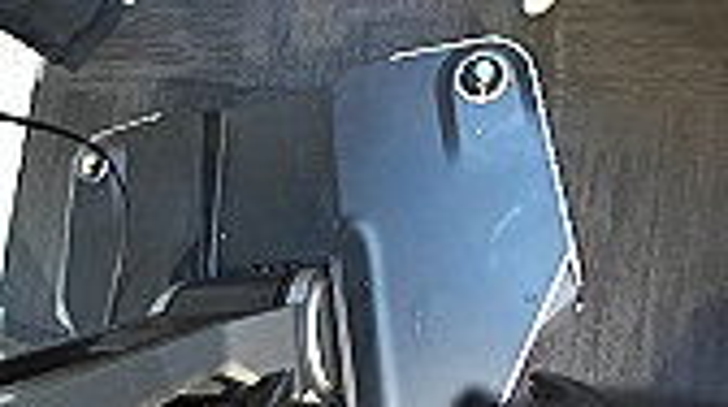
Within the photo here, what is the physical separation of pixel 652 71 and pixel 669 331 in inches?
16.99

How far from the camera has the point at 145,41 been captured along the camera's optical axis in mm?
893

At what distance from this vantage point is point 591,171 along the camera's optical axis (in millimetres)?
650

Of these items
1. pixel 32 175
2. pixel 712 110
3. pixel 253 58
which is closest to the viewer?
pixel 712 110

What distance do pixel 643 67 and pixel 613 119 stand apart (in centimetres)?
9.8

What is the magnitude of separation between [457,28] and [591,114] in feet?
0.94

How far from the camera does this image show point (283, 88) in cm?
79.3

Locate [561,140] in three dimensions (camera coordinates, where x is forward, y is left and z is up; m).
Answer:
(0.659, -0.363, 0.116)

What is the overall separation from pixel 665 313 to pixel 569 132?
0.34m

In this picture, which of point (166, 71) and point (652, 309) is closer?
point (652, 309)

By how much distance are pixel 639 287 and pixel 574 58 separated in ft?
1.34

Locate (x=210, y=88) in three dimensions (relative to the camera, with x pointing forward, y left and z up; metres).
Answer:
(0.841, 0.319, 0.264)

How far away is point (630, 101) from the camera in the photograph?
0.64 metres

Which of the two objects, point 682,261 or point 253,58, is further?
point 253,58

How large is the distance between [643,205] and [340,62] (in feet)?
1.98

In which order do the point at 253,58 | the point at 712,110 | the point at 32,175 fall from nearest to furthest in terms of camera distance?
the point at 712,110
the point at 253,58
the point at 32,175

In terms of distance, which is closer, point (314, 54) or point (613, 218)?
point (613, 218)

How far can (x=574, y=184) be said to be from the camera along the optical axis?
65.6 centimetres

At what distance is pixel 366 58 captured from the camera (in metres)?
0.76

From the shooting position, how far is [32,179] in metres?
0.96

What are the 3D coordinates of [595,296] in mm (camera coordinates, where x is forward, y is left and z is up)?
(638, -411, -152)

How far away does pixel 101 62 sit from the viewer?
3.024 ft

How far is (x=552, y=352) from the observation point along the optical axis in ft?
2.11
